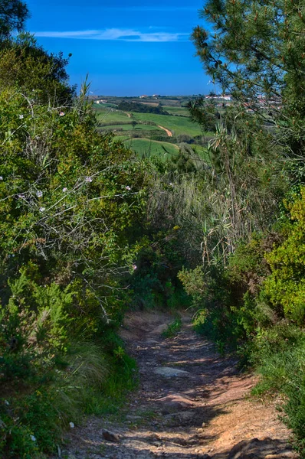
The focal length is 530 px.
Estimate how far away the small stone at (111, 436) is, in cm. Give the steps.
Opposite edges: (101, 433), (119, 440)
Real span ≈ 19.4 cm
Span in pixels = √((119 - 101)² + (440 - 433)²) = 19 px
Distance = focal length × real span / span in pixels = 530 × 19.4 / 19 = 541.2 cm
